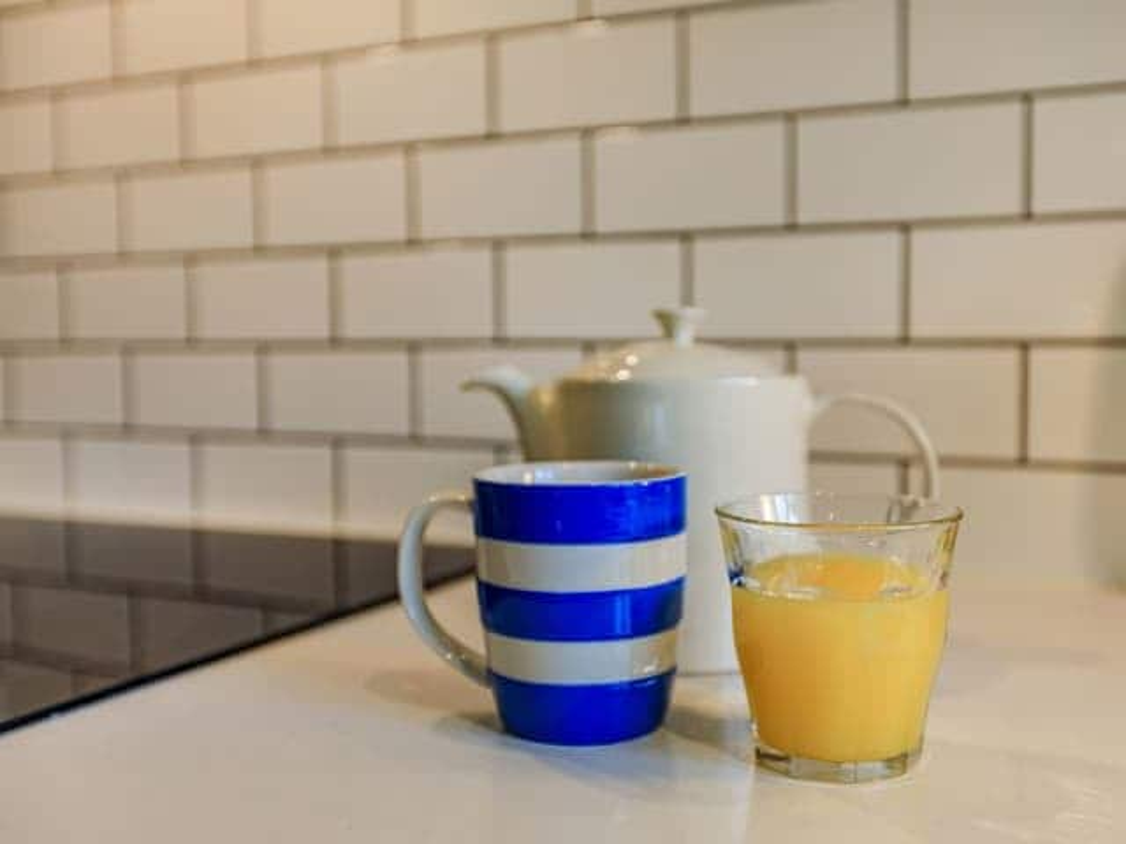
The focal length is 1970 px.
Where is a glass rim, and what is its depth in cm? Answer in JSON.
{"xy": [843, 526], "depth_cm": 72.4}
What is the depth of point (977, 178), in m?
1.041
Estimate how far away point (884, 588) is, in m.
0.723
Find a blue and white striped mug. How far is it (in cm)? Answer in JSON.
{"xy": [567, 595], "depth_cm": 75.2}
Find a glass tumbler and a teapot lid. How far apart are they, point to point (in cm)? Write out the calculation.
Glass tumbler: at (840, 626), depth ≈ 71.6 cm
Teapot lid: at (672, 356), depth ≈ 86.8 cm
Difference in the image plane ≈ 11.6 cm
Depth difference = 86.8 − 71.6 = 15.2 cm
Total distance = √(difference in the image plane² + depth difference²) = √(11.6² + 15.2²) = 19.1 cm
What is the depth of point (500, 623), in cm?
76.8
